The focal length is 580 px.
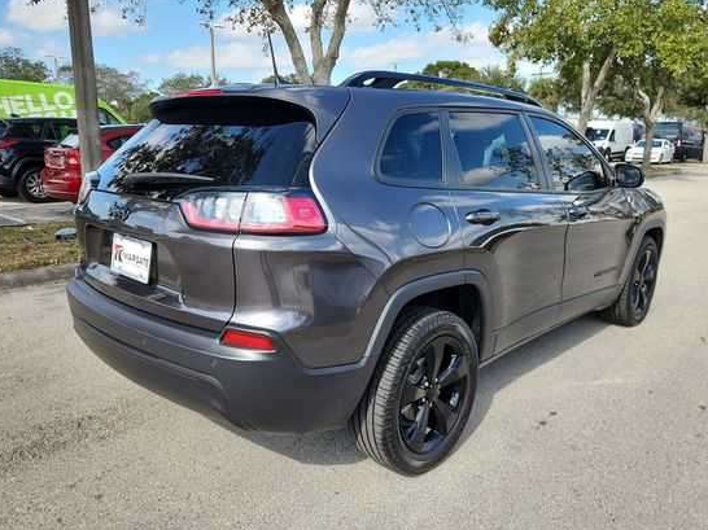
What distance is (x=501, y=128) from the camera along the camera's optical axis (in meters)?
3.28

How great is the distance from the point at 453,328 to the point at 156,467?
151 cm

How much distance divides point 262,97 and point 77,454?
188 centimetres

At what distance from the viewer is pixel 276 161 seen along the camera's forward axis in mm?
2268

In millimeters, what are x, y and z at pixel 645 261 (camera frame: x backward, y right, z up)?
(-4985, 2457, 33)

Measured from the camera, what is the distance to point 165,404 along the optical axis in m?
3.21

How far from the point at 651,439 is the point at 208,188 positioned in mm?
2565

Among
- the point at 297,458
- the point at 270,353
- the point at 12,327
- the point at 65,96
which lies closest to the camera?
the point at 270,353

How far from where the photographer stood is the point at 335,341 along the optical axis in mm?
2202

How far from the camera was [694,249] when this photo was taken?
340 inches

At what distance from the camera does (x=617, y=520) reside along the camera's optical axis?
7.89 ft

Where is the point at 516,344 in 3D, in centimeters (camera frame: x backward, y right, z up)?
(-339, 94, -46)

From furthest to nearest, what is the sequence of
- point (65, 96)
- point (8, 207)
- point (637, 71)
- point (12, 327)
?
point (637, 71) → point (65, 96) → point (8, 207) → point (12, 327)

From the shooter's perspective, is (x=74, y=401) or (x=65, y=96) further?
(x=65, y=96)

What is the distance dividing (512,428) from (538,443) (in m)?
0.18

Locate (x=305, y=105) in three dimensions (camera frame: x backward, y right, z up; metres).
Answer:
(-2.37, -0.20, 0.65)

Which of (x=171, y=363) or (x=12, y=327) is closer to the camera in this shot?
(x=171, y=363)

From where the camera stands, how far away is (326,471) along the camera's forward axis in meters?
2.68

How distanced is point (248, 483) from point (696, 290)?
18.1ft

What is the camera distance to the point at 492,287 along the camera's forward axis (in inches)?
117

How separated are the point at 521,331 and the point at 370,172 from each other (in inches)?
60.0

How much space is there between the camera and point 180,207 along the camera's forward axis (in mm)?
2278

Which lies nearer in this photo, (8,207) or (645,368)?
(645,368)
